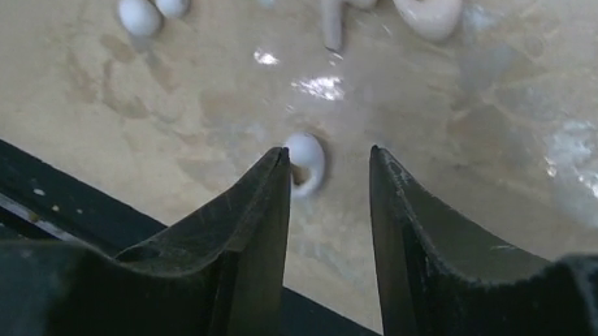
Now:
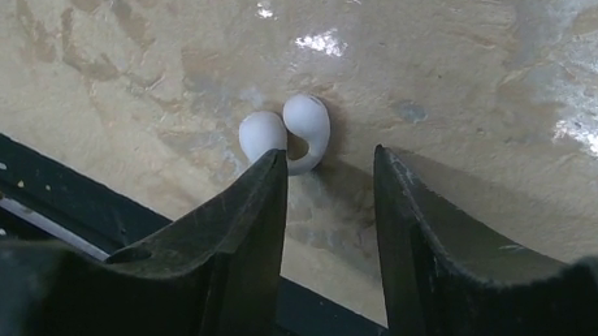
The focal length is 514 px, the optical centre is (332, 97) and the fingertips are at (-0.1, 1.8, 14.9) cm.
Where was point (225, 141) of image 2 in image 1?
[234, 168]
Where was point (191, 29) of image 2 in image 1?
[209, 77]
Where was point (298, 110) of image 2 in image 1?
[293, 142]
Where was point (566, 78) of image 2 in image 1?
[498, 118]
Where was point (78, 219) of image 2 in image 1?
[103, 238]
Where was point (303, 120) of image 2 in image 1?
[297, 150]
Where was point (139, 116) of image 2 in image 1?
[163, 147]
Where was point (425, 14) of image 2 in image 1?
[391, 68]
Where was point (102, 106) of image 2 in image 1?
[132, 139]
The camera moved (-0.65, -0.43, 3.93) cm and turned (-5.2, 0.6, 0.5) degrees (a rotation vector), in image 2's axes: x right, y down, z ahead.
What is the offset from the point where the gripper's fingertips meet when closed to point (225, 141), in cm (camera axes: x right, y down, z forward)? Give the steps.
Match in image 1: (234, 168)
Lens distortion: small
Without the rotation = (234, 168) rotated by (5.2, -0.6, -0.5) degrees = (230, 122)
Shift in y = 122 − 141 = -19 px
Pixels from centre = 122 − 97 = 25 px
Depth = (focal length × move down − pixels from centre × move ahead) ÷ shift = (514 × (-0.43) − 25 × 3.93) ÷ (-19) = (-221.02 − 98.25) ÷ (-19) = -319.27 ÷ (-19) = 16.8 cm
Right of the camera = (x − centre x) × depth ÷ focal length = (225 − 332) × 16.8 ÷ 514 = -3.5 cm
Down from the camera = (y − centre y) × depth ÷ focal length = (141 − 97) × 16.8 ÷ 514 = 1.4 cm
From the fingertips = (right, down, depth) − fingertips = (-3.5, 1.4, 16.8) − (-0.1, 1.8, 14.9) = (-3.4, -0.4, 1.9) cm
Between the fingers? maybe
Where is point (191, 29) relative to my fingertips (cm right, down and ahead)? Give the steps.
Match in image 1: (209, 77)
Lens distortion: small
Without the rotation = (209, 77) rotated by (5.2, -0.6, -0.5) degrees = (202, 31)
Shift in x = 202 − 191 = 11 px
Pixels from centre = 202 − 332 = -130 px
Depth = (focal length × move right − pixels from centre × move ahead) ÷ shift = (514 × (-0.65) − (-130) × 3.93) ÷ 11 = (-334.1 − (-510.9)) ÷ 11 = 176.8 ÷ 11 = 16.1 cm
Right of the camera = (x − centre x) × depth ÷ focal length = (191 − 332) × 16.1 ÷ 514 = -4.4 cm
Down from the camera = (y − centre y) × depth ÷ focal length = (29 − 97) × 16.1 ÷ 514 = -2.1 cm
From the fingertips = (right, down, depth) − fingertips = (-4.4, -2.1, 16.1) − (-0.1, 1.8, 14.9) = (-4.3, -3.9, 1.2) cm
Between the fingers? no
